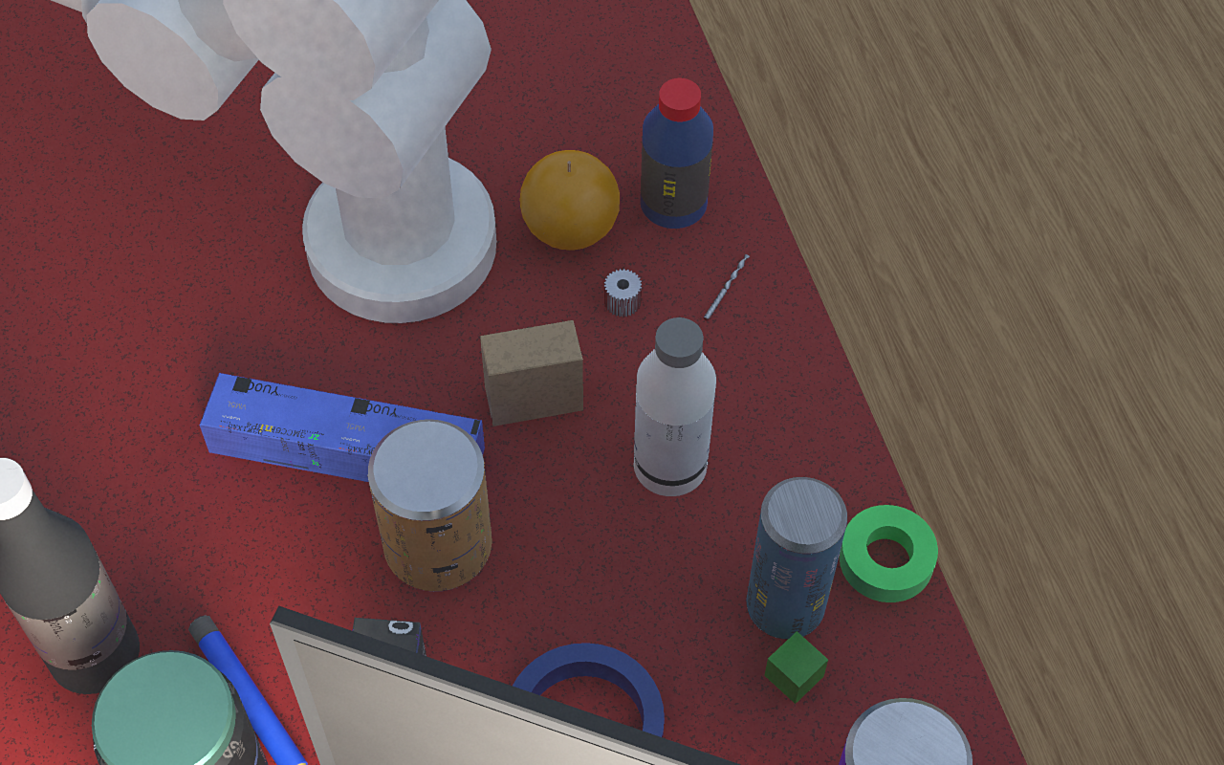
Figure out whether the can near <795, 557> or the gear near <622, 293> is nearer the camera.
The can
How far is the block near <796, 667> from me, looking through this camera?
Approx. 1.17 m
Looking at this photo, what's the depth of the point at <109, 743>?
Approx. 1.02 m
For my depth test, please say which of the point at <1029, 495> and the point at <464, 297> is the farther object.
The point at <1029, 495>
